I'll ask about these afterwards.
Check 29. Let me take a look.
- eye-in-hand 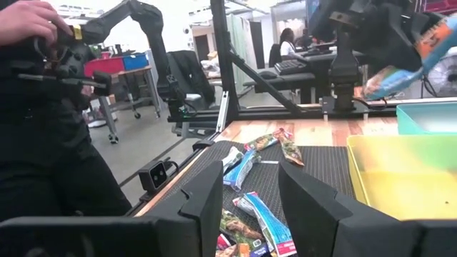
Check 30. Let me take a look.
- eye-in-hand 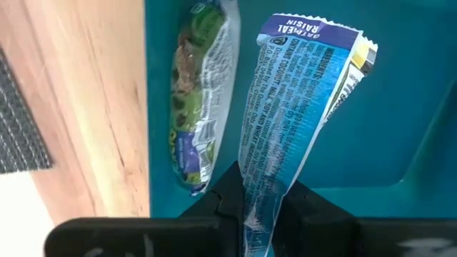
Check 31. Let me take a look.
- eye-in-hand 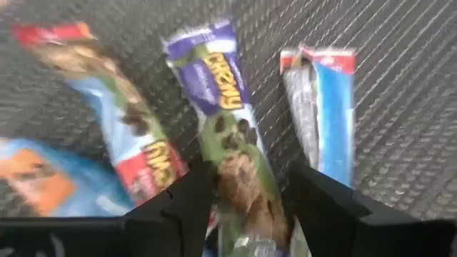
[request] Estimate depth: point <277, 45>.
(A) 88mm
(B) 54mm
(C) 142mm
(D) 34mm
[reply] (C)
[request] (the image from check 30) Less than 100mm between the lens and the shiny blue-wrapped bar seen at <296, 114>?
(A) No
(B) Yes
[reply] (B)
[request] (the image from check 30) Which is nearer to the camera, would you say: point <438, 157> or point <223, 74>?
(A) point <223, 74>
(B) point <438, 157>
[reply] (A)
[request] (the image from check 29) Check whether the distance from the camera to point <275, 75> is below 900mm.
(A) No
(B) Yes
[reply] (A)
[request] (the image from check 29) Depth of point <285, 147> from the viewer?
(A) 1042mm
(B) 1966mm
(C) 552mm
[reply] (C)
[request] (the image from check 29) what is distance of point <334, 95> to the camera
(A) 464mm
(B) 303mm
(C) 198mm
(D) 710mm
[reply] (D)
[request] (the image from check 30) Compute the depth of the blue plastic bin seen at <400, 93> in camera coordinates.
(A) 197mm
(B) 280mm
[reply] (A)
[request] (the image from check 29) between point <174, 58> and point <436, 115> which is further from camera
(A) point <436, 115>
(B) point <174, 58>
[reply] (B)
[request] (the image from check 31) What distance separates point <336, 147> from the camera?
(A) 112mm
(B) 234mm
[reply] (A)
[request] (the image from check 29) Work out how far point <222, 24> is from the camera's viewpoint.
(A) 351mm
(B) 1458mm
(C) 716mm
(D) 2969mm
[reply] (C)
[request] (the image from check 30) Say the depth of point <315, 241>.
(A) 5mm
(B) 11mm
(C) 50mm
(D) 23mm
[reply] (C)
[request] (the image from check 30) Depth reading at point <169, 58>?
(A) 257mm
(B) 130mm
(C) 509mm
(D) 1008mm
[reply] (B)
